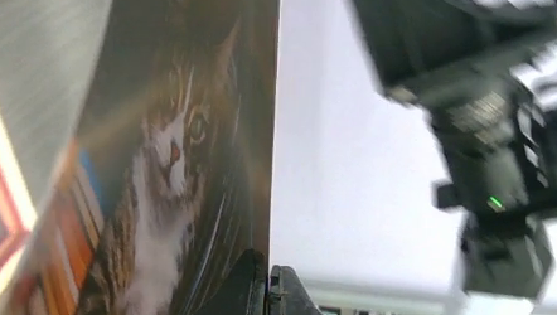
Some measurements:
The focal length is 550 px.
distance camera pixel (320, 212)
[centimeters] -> Approx. 84 centimeters
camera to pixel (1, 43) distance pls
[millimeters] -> Approx. 464 millimeters
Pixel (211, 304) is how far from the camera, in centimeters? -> Approx. 10 centimeters
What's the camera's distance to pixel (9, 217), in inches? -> Approx. 19 inches
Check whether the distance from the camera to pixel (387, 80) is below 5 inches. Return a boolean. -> False
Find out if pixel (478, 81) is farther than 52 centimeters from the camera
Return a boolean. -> False
